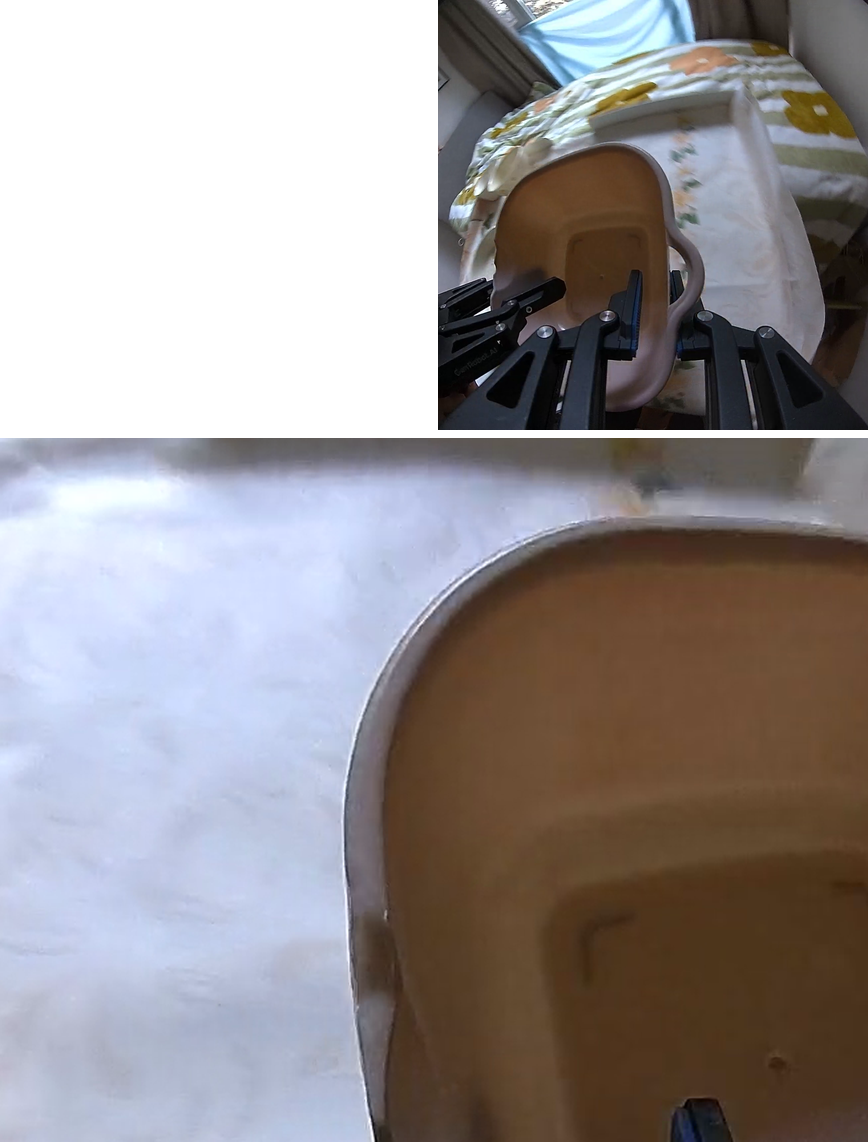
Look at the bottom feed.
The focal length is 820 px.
- the squarish pale pink bowl at <844, 846> observed depth: 6 in
- pixel <116, 1044> distance from viewpoint: 7 in
- camera depth of the white floral cloth at <73, 846>: 8 in
- depth of pixel <644, 721>: 5 in
- pixel <82, 683> depth (from camera): 9 in
